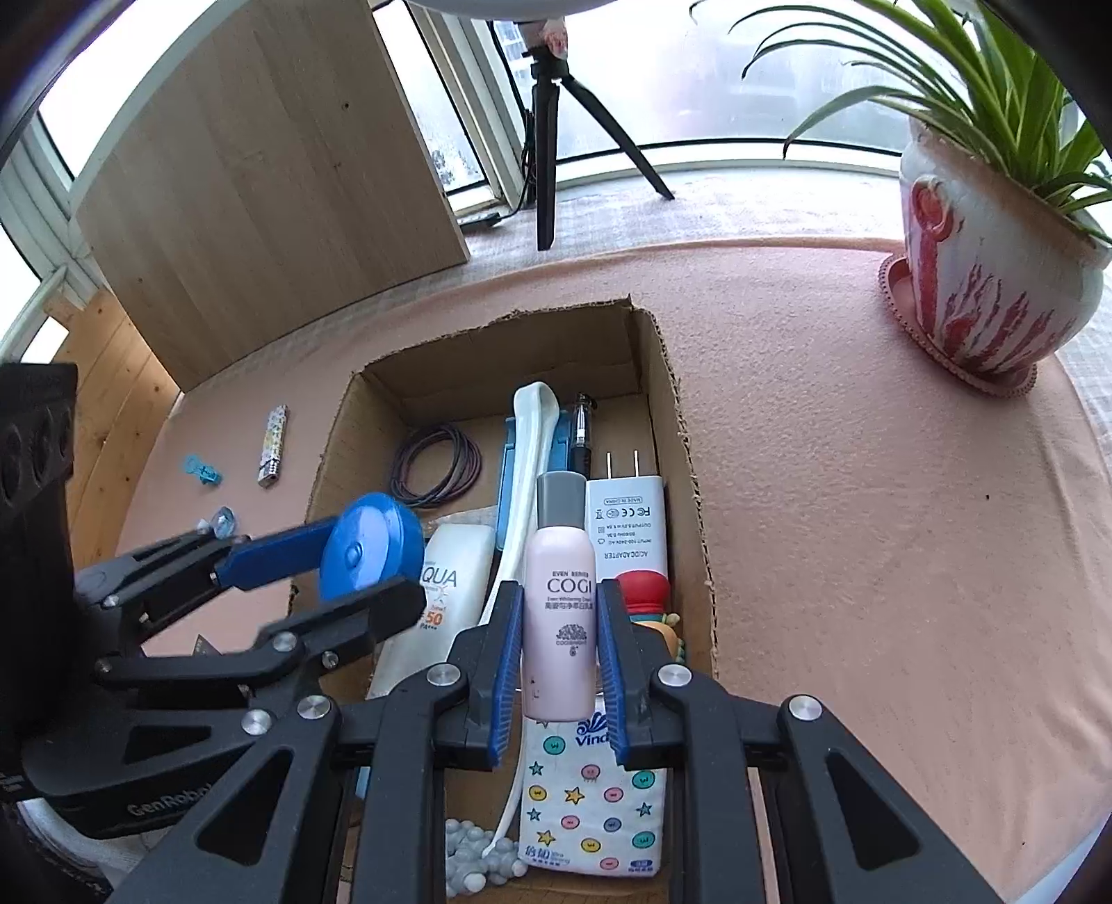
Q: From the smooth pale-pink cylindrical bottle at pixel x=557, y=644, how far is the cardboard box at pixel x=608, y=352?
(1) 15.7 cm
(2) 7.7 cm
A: (1)
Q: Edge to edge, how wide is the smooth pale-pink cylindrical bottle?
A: 1.8 cm.
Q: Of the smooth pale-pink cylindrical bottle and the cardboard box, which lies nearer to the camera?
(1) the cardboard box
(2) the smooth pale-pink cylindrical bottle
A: (2)
